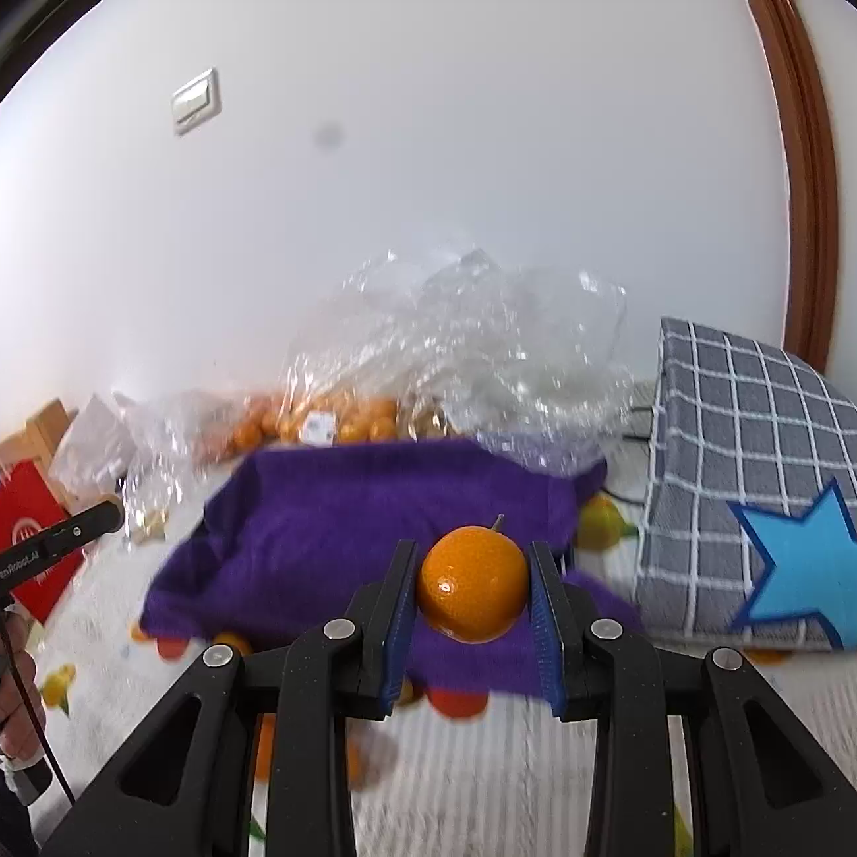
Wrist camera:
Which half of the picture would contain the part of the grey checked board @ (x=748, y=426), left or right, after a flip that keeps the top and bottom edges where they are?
Left.
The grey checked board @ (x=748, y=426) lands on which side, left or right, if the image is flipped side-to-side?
Left.
